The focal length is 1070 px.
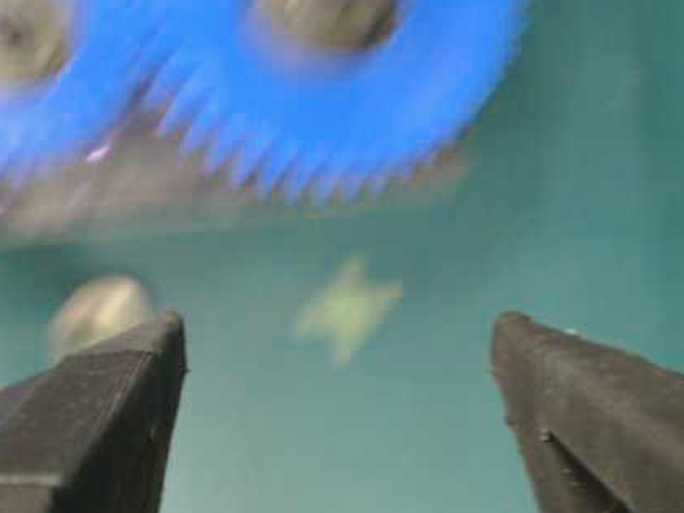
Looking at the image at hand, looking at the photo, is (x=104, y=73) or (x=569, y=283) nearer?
(x=104, y=73)

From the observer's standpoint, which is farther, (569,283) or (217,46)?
(569,283)

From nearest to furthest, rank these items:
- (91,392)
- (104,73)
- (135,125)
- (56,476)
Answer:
(56,476), (91,392), (104,73), (135,125)

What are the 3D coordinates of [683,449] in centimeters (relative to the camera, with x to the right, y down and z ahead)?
(3.1, 1.7, 9.8)

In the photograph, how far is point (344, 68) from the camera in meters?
0.23

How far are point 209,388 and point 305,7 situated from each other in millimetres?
123

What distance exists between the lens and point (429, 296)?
306 mm

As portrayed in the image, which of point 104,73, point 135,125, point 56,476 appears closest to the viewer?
point 56,476

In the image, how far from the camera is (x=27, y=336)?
29.5cm

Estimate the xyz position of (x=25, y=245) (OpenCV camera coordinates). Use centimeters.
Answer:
(-8.7, -0.3, 29.0)

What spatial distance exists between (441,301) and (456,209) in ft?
0.09

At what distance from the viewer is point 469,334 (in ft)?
1.01

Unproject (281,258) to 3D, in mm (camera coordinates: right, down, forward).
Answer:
(-17, 1, 299)

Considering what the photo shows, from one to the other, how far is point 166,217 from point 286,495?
0.09 meters

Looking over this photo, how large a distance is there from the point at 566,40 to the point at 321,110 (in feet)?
0.32

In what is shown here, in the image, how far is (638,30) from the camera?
0.30m

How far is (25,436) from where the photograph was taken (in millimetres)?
97

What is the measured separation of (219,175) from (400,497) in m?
0.12

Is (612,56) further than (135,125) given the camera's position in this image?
Yes

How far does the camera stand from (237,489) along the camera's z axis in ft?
1.02

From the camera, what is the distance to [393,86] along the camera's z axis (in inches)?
9.08

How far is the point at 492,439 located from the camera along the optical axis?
316mm

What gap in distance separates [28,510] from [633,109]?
25.2 centimetres
